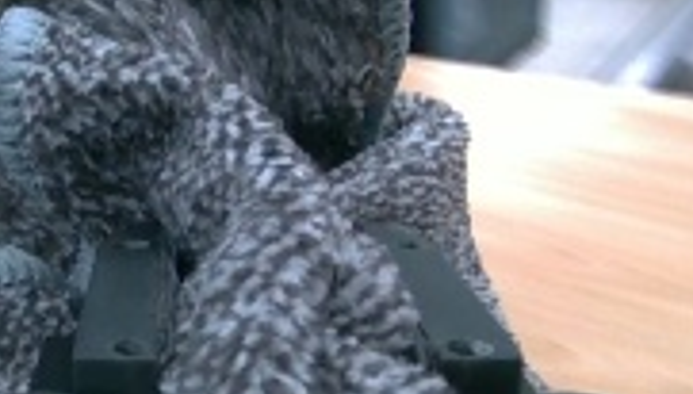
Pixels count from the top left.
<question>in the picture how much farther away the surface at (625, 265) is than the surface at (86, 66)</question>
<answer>30.3 cm.</answer>
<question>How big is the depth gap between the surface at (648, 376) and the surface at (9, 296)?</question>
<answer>24.1 cm.</answer>
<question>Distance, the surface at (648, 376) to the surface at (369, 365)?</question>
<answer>28.0 cm.</answer>
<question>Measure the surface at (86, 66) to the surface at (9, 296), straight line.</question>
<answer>2.7 cm.</answer>
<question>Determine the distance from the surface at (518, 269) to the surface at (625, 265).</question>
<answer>4.5 cm.</answer>
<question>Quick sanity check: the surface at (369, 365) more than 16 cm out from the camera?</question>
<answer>No.</answer>
